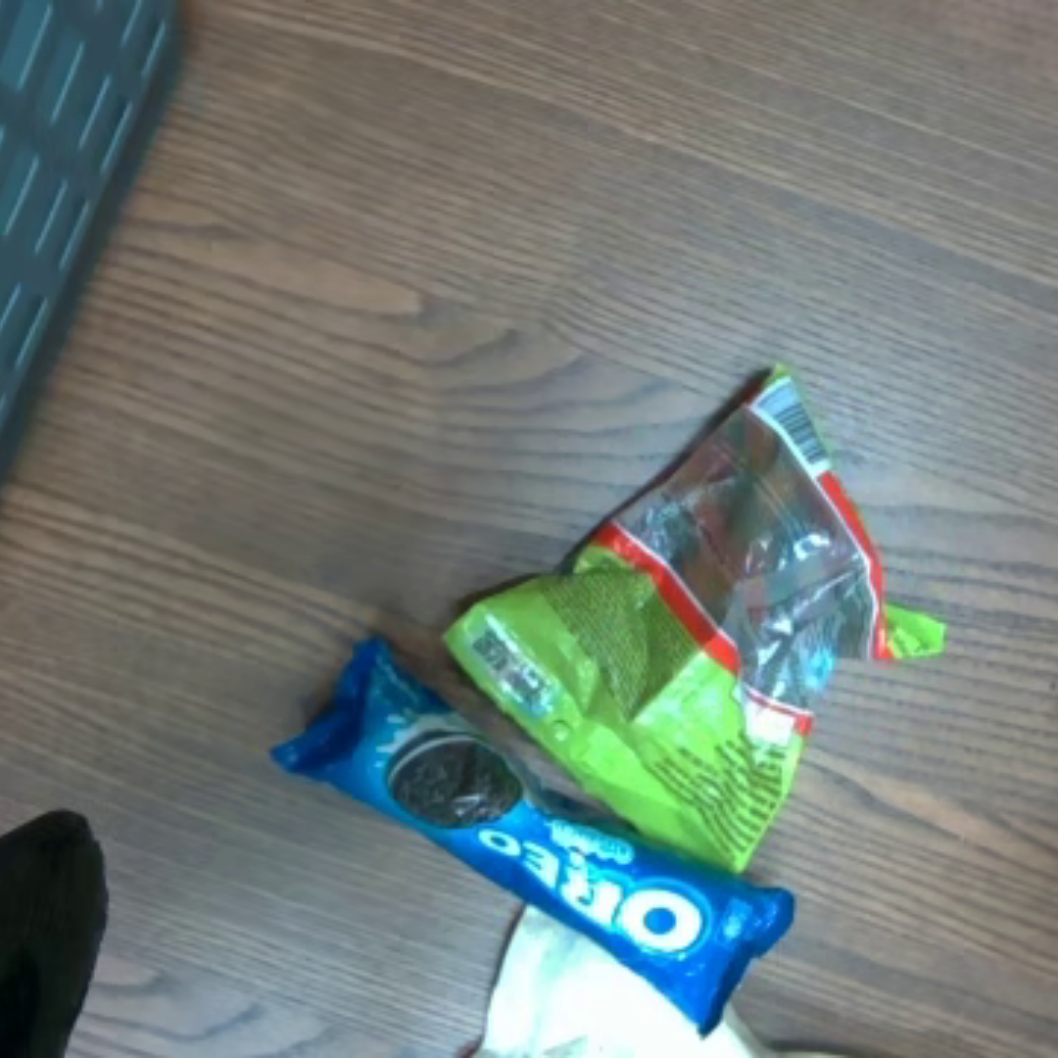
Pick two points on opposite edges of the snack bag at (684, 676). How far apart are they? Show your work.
Physical size ≈ 14.0 cm
Edges: (568, 768), (866, 534)
Size in the image = sqrt((866 - 568)^2 + (768 - 534)^2) = 379 px
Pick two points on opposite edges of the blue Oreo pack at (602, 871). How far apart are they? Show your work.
Physical size ≈ 18.1 cm
Edges: (333, 701), (748, 964)
Size in the image = sqrt((748 - 333)^2 + (964 - 701)^2) = 491 px
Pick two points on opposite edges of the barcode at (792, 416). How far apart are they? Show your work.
Physical size ≈ 3.4 cm
Edges: (767, 388), (828, 456)
Size in the image = sqrt((828 - 767)^2 + (456 - 388)^2) = 91 px
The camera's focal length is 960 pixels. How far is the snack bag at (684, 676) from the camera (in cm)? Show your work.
Distance = focal length * physical size / size in the image = 960 * 14.0 / 379 = 35.5 cm
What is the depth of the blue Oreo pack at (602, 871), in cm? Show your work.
Distance = focal length * physical size / size in the image = 960 * 18.1 / 491 = 35.4 cm
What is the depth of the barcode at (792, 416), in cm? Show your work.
Distance = focal length * physical size / size in the image = 960 * 3.4 / 91 = 35.9 cm
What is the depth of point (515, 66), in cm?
37.8
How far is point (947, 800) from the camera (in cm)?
38.8
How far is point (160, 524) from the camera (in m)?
0.370
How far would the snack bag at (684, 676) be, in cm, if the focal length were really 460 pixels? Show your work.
Distance = focal length * physical size / size in the image = 460 * 14.0 / 379 = 17.0 cm
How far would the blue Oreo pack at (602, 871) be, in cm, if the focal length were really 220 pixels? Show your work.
Distance = focal length * physical size / size in the image = 220 * 18.1 / 491 = 8.1 cm
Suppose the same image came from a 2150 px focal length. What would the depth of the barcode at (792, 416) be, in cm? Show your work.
Distance = focal length * physical size / size in the image = 2150 * 3.4 / 91 = 80.3 cm
